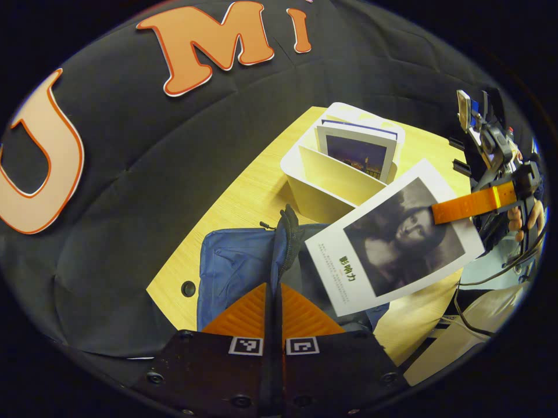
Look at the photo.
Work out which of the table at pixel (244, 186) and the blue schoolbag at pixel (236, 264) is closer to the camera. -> The blue schoolbag
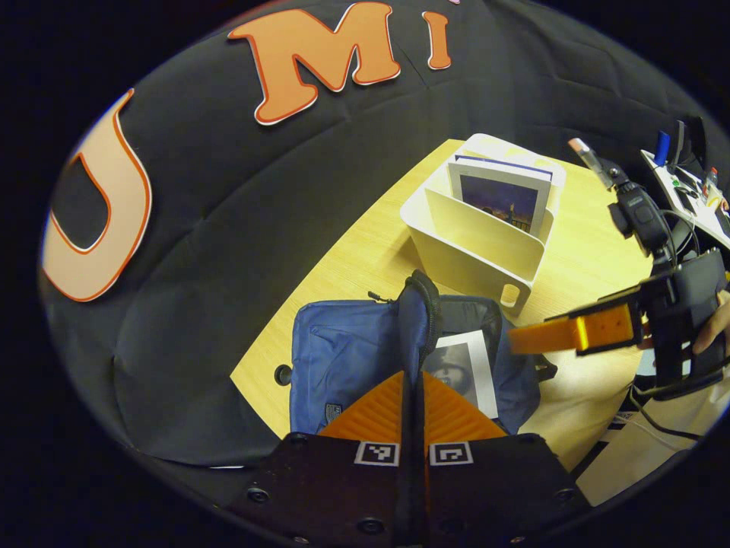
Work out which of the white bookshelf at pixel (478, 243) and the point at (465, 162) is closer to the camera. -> The point at (465, 162)
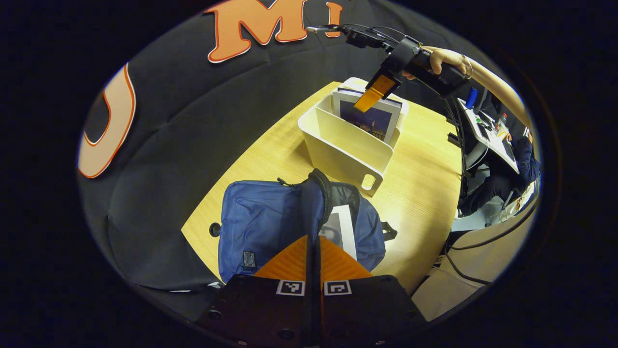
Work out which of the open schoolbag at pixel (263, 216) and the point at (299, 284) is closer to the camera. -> The point at (299, 284)
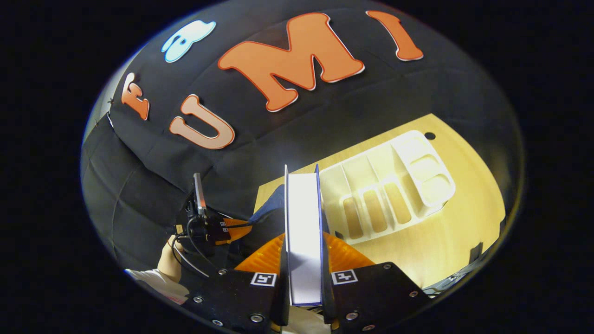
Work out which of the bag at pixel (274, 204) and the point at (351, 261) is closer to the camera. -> The point at (351, 261)
